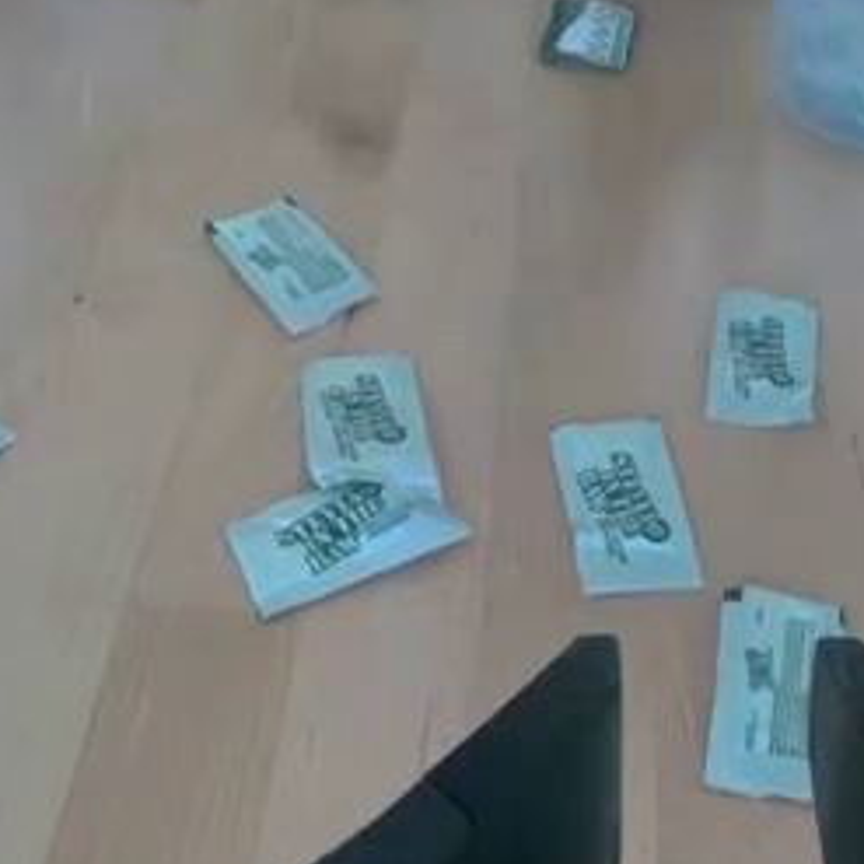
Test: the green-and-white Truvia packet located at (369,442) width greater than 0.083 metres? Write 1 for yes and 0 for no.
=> 0
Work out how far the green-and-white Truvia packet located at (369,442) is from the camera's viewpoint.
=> around 33.8 centimetres
